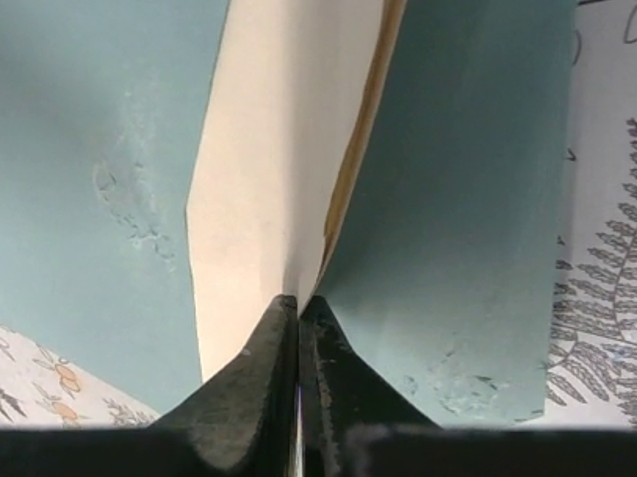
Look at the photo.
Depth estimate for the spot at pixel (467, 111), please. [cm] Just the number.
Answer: 11.1
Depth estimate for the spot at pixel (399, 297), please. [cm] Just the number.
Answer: 14.7
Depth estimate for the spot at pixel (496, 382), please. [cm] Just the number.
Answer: 15.2
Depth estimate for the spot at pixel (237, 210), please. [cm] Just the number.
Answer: 15.0
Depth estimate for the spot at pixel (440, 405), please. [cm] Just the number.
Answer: 16.6
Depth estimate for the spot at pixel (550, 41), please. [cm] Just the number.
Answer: 9.9
